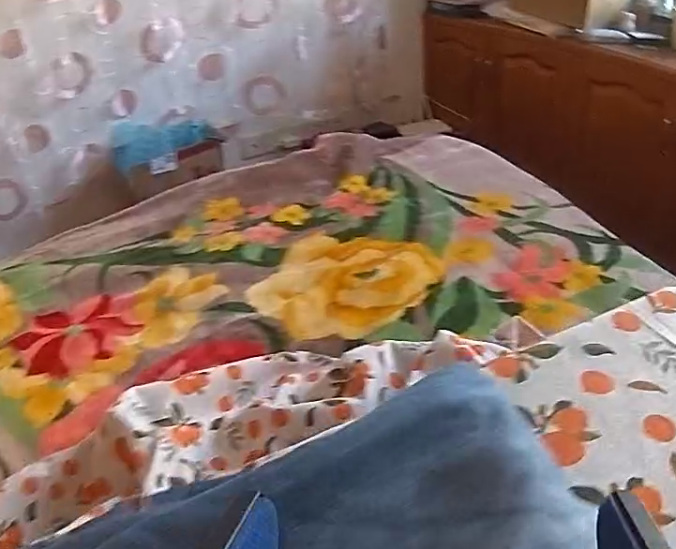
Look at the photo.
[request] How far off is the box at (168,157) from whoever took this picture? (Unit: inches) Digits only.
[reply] 64.0
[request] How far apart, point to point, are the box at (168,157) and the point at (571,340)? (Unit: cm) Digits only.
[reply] 148.4
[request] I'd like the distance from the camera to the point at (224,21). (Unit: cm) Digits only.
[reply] 170.4
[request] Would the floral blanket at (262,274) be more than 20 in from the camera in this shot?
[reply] Yes
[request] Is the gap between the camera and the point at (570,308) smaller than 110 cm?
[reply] Yes
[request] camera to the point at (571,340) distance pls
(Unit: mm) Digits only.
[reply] 344
